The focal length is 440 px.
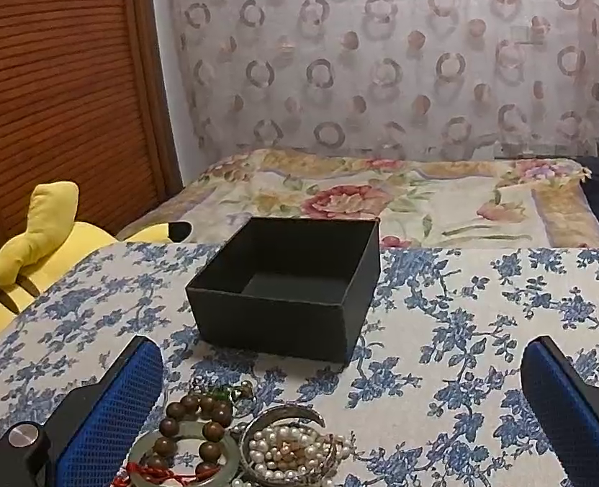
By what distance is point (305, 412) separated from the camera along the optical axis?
0.27 metres

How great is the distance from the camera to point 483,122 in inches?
79.10

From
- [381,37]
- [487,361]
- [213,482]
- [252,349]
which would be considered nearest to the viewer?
[213,482]

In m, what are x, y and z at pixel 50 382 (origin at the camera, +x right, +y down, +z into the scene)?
(-0.222, 0.124, 0.334)

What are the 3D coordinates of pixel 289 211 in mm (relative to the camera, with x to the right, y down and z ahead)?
(-28, -92, 1283)

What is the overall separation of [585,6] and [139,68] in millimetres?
1959

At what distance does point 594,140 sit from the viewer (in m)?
1.82

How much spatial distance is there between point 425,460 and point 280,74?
218.9cm

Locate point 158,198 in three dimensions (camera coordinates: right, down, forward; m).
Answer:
(-0.499, -0.153, 1.505)

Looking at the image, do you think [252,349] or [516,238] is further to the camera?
[516,238]

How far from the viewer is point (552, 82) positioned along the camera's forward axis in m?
1.78

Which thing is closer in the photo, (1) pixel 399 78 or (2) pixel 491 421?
(2) pixel 491 421

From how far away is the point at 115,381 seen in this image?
0.10m

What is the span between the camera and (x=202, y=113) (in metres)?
2.40

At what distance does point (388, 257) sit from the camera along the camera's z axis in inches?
17.36

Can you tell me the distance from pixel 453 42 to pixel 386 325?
1.95 metres

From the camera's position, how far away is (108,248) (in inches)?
22.03

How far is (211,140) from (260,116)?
1.125 ft

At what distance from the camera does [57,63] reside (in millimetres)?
990

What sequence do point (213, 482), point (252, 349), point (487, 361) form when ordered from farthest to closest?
point (252, 349) > point (487, 361) > point (213, 482)

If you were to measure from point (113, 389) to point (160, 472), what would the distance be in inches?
7.30

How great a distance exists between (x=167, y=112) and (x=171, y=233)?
61.92 inches

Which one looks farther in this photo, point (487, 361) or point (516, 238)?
point (516, 238)
